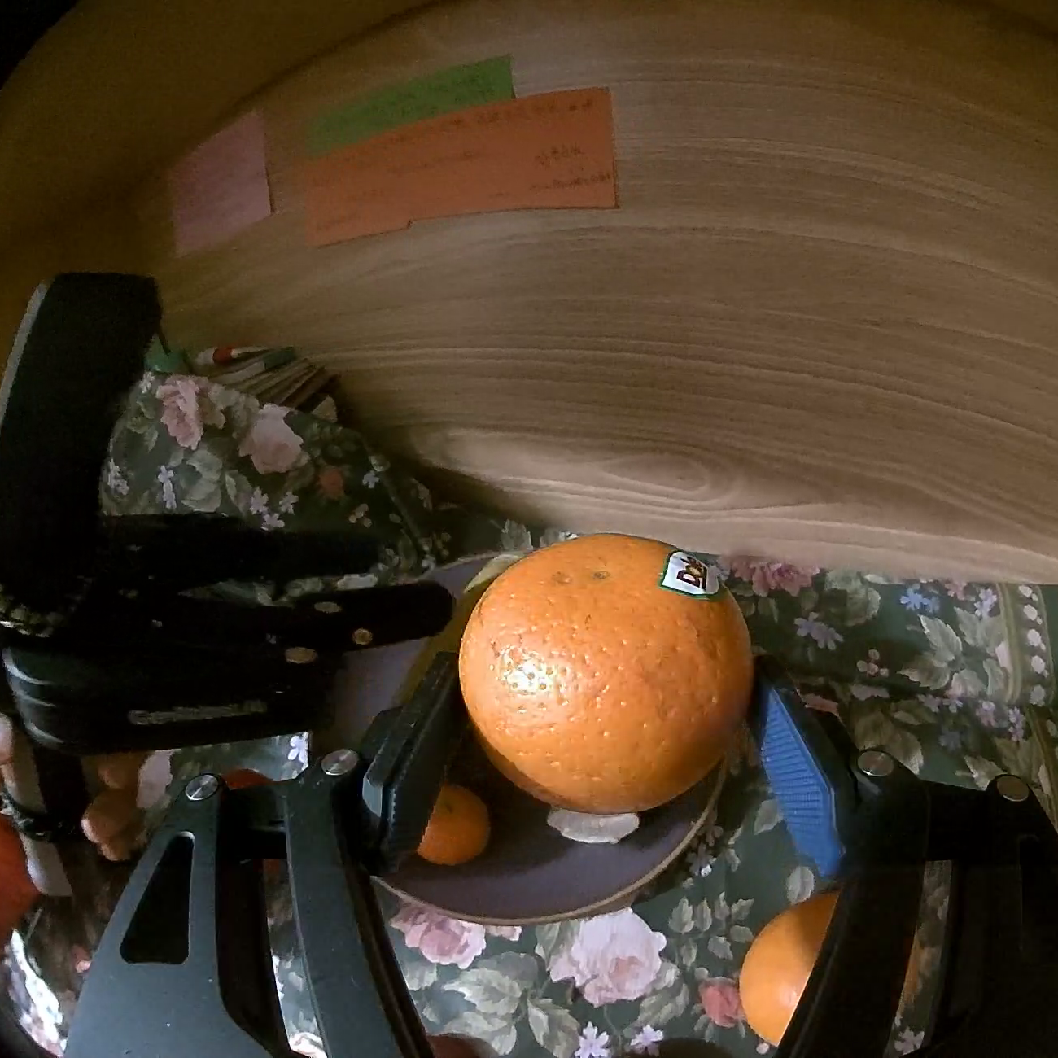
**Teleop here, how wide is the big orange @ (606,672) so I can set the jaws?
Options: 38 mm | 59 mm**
59 mm

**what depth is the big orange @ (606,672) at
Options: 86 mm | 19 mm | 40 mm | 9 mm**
86 mm

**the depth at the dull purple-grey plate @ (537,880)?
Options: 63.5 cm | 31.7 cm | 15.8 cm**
15.8 cm

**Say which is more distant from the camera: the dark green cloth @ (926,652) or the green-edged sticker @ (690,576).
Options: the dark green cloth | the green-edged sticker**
the dark green cloth

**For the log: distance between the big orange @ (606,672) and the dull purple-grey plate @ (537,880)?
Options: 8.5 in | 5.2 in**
5.2 in

